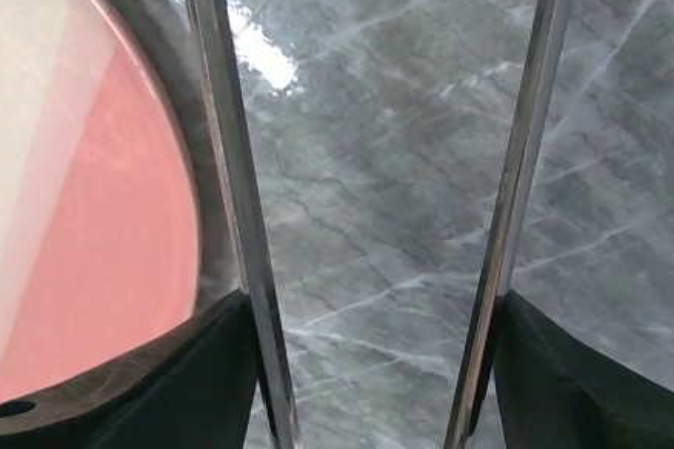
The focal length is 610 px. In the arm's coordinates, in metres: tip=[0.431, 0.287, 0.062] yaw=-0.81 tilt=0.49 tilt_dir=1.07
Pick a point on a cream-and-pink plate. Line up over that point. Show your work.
Cream-and-pink plate: pixel (48, 239)
Where the gripper would land: (403, 227)
Gap right in the picture ~ -0.121 m
Gap up in the picture ~ -0.009 m
Picture right, in the arm's axes = (cos(yaw), sin(yaw)) = (cos(-0.81), sin(-0.81)) = (0.689, -0.724)
Picture up, in the arm's axes = (-sin(yaw), cos(yaw)) = (0.724, 0.689)
Move = gap right * picture right + gap up * picture up = -0.121 * (0.689, -0.724) + (-0.009) * (0.724, 0.689) = (-0.090, 0.081) m
New position = tip + move = (0.431, 0.287) + (-0.090, 0.081) = (0.341, 0.368) m
Length of the move = sqrt((-0.090)**2 + 0.081**2) = 0.121 m
Lined up already (within 0.02 m)? 0.121 >= 0.02, so no
